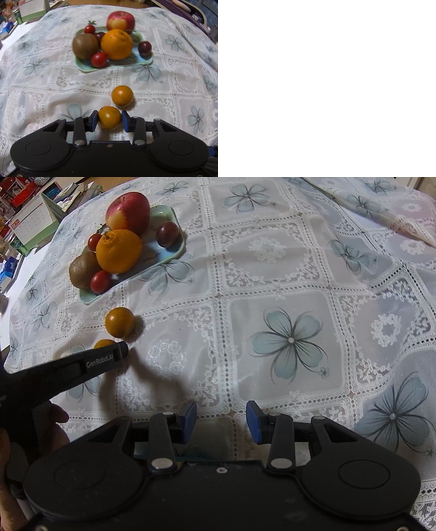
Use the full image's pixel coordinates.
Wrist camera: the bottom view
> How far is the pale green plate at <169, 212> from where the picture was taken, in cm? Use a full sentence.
From the lens, the pale green plate at <169, 212> is about 27.2 centimeters away.
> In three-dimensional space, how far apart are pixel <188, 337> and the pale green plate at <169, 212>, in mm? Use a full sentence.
The real-world distance between pixel <188, 337> and the pale green plate at <169, 212> is approximately 234 millimeters.
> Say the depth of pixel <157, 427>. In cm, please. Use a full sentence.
Pixel <157, 427> has a depth from the camera of 8.0 centimeters.
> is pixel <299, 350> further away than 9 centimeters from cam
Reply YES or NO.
YES.
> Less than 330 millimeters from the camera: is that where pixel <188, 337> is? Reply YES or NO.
YES.
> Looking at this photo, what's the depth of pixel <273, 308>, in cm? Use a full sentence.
From where the picture was taken, pixel <273, 308> is about 20.9 centimeters away.
